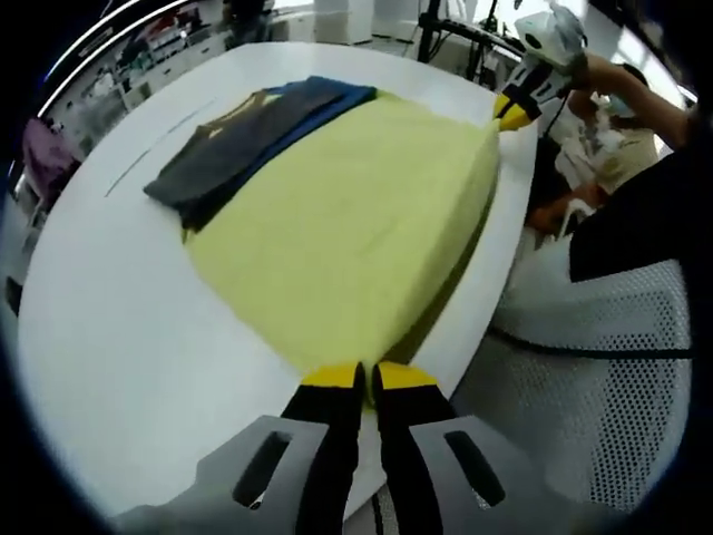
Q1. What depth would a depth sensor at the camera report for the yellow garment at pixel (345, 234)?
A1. 19.7 cm

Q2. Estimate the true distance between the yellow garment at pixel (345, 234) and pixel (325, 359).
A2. 10.1 cm

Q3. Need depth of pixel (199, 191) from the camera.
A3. 19.0 cm

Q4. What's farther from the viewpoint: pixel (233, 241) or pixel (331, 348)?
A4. Pixel (233, 241)

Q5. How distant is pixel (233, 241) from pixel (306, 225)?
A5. 6.9 cm

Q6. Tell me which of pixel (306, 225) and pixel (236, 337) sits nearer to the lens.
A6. Pixel (236, 337)

